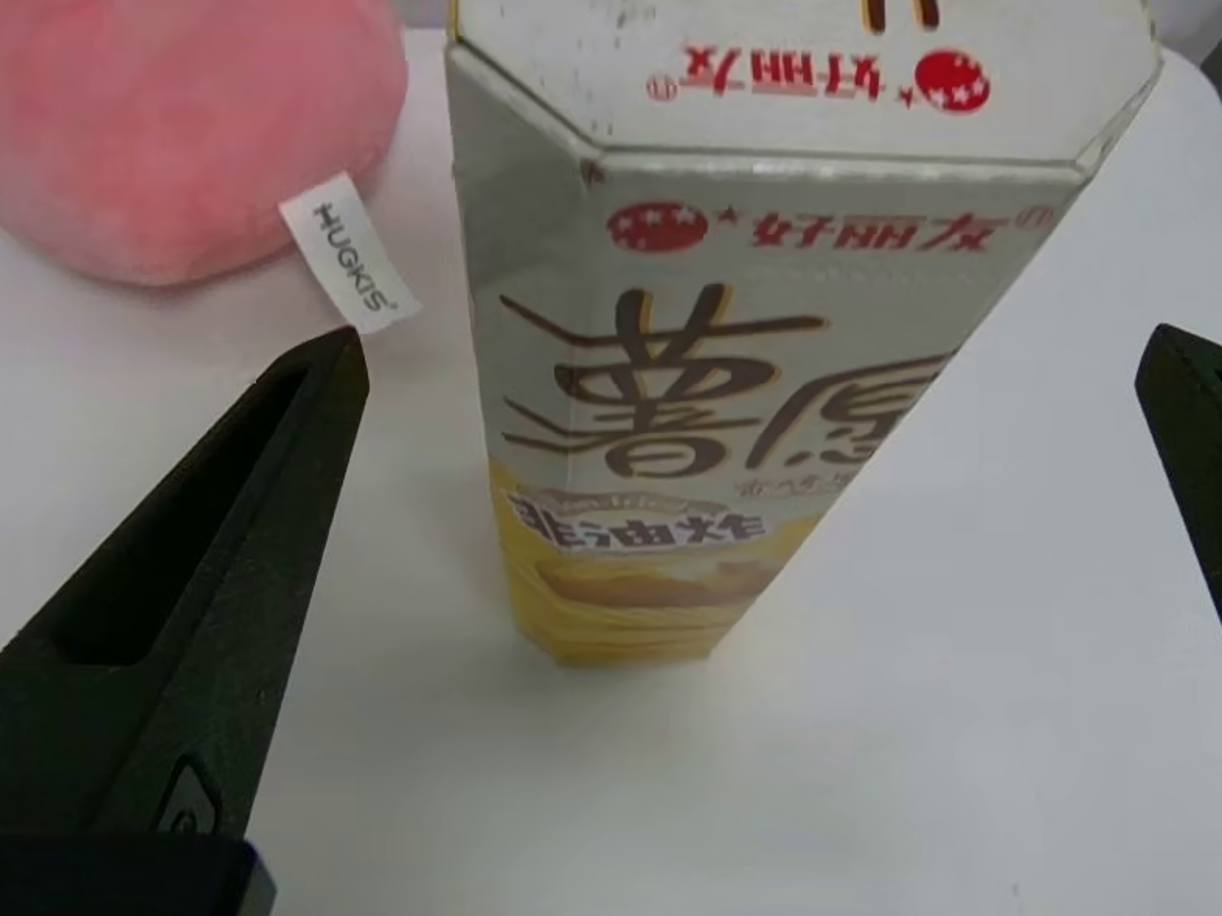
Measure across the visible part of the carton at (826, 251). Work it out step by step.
Physical size ≈ 5.1 cm
Endpoints: (465, 251), (1036, 251)
Apparent size = 1036 − 465 = 571 px
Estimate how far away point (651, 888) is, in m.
0.243
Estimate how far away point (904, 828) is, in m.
0.255
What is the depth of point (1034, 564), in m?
0.291
